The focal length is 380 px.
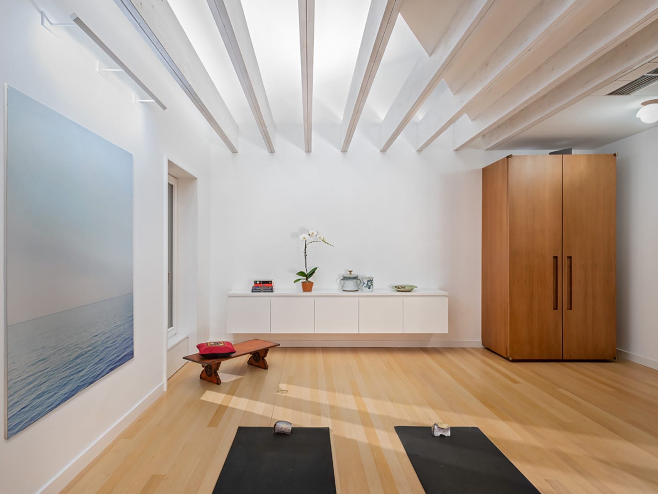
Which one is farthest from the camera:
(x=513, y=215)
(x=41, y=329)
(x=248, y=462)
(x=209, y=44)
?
(x=513, y=215)

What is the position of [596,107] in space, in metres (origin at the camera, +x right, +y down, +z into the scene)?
(2.56, -1.34, 3.61)

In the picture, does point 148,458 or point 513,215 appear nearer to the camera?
point 148,458

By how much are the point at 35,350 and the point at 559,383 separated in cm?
408

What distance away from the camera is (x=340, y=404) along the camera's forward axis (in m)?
3.11

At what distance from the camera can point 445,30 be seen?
2542mm

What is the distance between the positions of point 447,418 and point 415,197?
9.71ft

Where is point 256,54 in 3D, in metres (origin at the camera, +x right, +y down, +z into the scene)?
(-0.69, -1.83, 3.68)

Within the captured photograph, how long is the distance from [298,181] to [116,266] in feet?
9.36

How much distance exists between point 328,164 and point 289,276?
1554 mm

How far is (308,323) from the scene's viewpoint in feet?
15.4

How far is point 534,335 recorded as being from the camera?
4333 millimetres

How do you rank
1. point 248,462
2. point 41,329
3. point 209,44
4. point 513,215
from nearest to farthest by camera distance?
point 41,329 < point 248,462 < point 209,44 < point 513,215

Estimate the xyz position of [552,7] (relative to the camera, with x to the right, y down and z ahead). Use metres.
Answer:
(1.29, -1.38, 2.19)

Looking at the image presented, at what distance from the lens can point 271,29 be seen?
3.32 meters

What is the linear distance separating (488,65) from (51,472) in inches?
149

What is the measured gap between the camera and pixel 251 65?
282 cm

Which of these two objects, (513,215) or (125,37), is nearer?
(125,37)

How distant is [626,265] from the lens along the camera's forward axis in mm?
4458

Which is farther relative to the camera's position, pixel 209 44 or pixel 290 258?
pixel 290 258

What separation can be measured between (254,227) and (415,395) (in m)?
2.90

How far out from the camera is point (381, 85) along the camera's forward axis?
432 centimetres

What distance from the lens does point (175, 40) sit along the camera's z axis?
2480mm
